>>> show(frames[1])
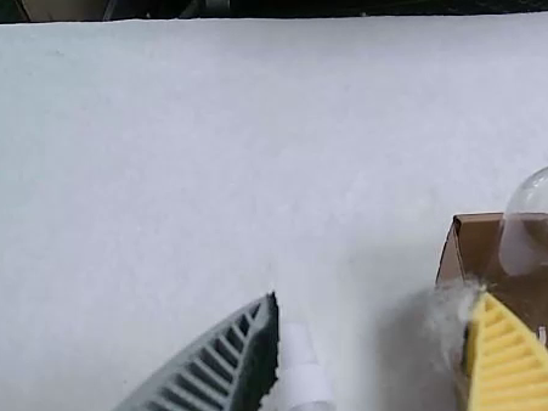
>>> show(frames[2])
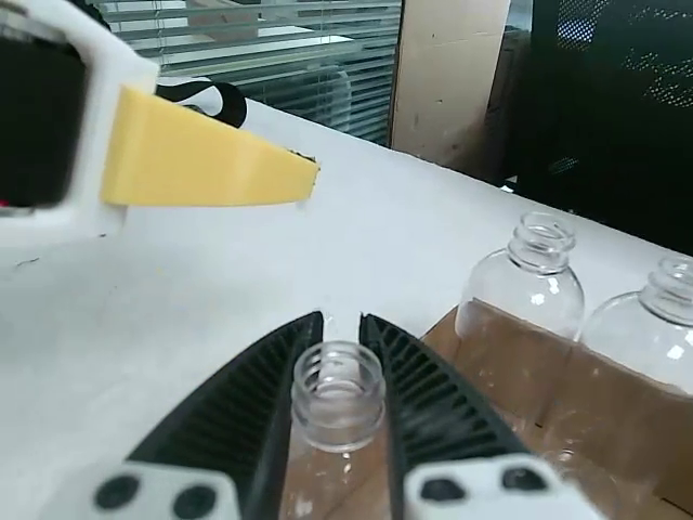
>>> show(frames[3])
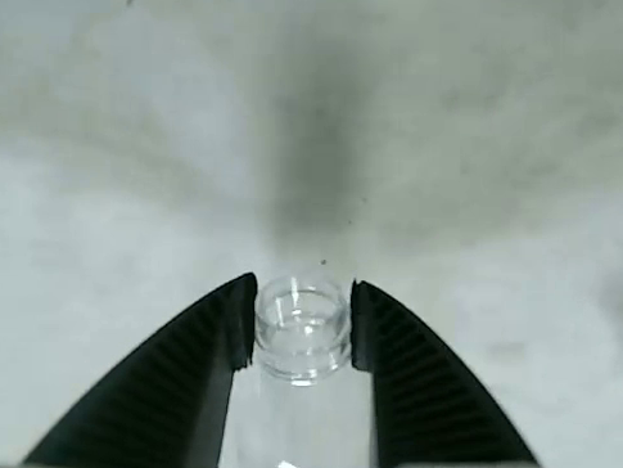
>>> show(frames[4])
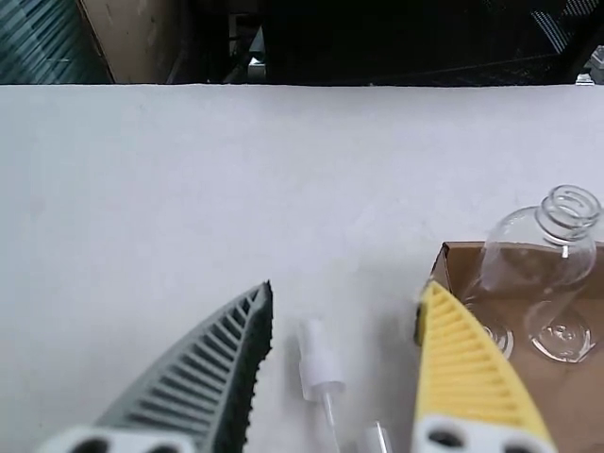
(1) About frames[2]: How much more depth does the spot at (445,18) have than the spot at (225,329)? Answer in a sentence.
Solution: The spot at (445,18) is farther from the camera than the spot at (225,329) by 64.3 cm.
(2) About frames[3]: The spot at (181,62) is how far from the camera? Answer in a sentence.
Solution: The range from the camera to the spot at (181,62) is 11.3 cm.
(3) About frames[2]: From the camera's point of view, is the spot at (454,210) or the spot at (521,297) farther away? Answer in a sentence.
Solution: Out of the spot at (521,297) and the spot at (454,210), the one further from the camera is the spot at (454,210).
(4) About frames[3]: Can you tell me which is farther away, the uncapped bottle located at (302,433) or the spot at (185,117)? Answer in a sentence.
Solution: From the camera's viewpoint, the farther of the uncapped bottle located at (302,433) and the spot at (185,117) is the uncapped bottle located at (302,433).
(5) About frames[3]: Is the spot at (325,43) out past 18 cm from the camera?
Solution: no
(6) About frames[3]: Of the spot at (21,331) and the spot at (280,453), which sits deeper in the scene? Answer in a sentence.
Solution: Looking at the spot at (21,331) and the spot at (280,453), the one further back is the spot at (280,453).
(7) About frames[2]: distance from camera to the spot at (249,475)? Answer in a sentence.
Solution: The distance between the lens and the spot at (249,475) is 8.1 cm.
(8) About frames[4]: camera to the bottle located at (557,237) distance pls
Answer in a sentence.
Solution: The distance from the camera to the bottle located at (557,237) comes out to 15.8 cm.
